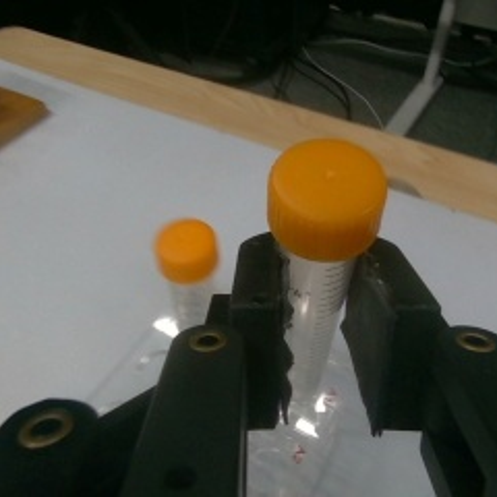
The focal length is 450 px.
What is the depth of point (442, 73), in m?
1.698
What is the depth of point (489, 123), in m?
1.495
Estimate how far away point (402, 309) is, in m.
0.069
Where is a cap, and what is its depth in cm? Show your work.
Pixel: (187, 255)
Endpoints: (185, 220), (185, 282)
Size in pixels = 282 - 220 = 62 px
Physical size ≈ 2.1 cm
Depth = focal length × physical size / size in pixels = 450 × 2.1 / 62 = 15.2 cm
